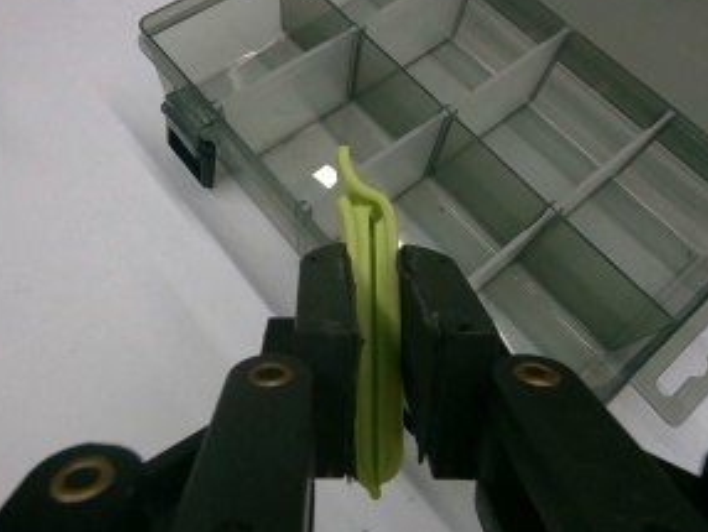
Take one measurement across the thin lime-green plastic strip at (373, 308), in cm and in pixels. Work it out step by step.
True size ≈ 4.7 cm
Endpoints: (364, 185), (387, 481)
Size in the image = √((387 − 364)² + (481 − 185)²) = 297 px
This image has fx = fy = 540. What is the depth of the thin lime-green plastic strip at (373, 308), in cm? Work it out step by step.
Distance from the camera = focal length × true size / size in the image = 540 × 4.7 / 297 = 8.5 cm
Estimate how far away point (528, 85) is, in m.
0.22
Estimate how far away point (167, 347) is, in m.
0.19
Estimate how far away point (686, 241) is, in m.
0.21
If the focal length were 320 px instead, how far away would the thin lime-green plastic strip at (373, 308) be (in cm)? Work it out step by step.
Distance from the camera = focal length × true size / size in the image = 320 × 4.7 / 297 = 5.1 cm
